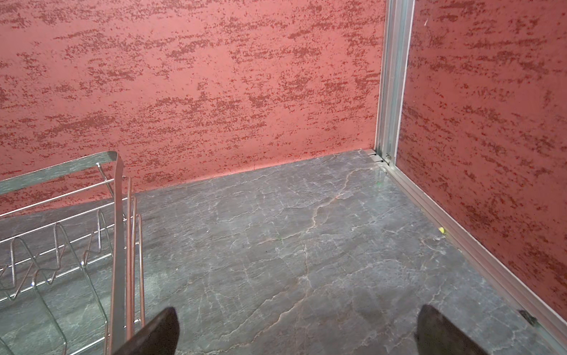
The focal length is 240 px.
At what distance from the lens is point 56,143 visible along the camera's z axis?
1.396ft

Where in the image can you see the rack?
(117, 236)

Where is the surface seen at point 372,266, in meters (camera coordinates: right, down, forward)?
(0.097, 0.091, 0.258)

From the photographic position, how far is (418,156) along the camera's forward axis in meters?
0.43

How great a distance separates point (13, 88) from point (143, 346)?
1.627ft

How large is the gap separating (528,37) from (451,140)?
0.14 metres

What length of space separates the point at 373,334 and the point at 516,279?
21.3cm

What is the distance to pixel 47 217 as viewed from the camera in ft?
1.41

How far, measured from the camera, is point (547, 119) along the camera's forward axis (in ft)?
0.73

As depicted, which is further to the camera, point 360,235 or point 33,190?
point 33,190

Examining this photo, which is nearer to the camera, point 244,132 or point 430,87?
point 430,87

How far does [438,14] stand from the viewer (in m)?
0.33

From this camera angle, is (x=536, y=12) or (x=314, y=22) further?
(x=314, y=22)

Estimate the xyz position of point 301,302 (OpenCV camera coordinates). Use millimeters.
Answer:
(19, 116, 237)

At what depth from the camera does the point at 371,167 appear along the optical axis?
1.368 ft

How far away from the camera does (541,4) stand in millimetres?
214

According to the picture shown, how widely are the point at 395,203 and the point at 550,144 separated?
0.16 metres

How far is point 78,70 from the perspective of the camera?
37.9 centimetres
